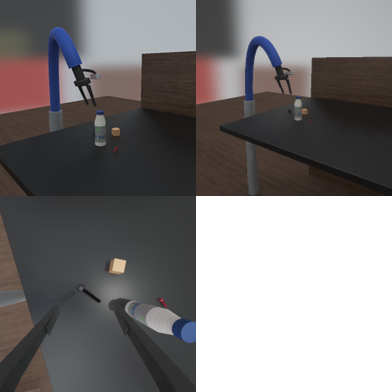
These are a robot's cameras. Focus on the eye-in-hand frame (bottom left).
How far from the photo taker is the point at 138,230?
0.270 metres

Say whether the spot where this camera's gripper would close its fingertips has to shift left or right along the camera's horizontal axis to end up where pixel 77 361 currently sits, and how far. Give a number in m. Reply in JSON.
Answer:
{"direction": "left", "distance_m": 0.047}

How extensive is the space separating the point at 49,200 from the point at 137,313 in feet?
1.135

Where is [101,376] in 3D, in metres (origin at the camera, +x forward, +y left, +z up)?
(0.281, -0.004, -0.247)

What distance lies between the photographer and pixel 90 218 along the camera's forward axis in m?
0.241

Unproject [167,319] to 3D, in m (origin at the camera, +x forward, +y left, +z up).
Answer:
(0.166, -0.108, -0.041)

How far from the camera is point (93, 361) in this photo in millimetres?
272

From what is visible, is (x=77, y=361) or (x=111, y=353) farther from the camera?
(x=111, y=353)

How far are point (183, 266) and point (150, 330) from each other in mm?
206

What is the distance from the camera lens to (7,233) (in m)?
0.199

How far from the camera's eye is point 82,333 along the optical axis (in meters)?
0.259

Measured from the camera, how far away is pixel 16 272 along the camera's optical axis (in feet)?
3.085

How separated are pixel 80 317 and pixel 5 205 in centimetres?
33.8

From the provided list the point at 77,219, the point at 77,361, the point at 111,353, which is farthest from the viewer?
the point at 111,353

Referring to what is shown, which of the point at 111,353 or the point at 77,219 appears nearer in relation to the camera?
the point at 77,219

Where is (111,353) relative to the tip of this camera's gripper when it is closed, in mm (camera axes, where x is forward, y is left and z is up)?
(162, -51, -157)

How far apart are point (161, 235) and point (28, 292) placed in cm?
39.4

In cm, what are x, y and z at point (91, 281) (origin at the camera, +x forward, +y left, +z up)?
(25.3, 2.2, 3.3)

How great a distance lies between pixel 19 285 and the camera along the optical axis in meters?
0.956

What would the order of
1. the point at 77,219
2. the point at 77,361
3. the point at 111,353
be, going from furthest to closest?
the point at 111,353, the point at 77,361, the point at 77,219

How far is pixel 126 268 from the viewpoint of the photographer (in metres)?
0.272

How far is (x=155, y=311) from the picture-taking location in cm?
18.7

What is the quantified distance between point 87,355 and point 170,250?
0.381m

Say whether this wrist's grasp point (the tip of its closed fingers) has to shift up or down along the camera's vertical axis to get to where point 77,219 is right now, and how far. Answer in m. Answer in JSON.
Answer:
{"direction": "up", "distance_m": 0.210}

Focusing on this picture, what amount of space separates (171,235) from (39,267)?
0.372 meters
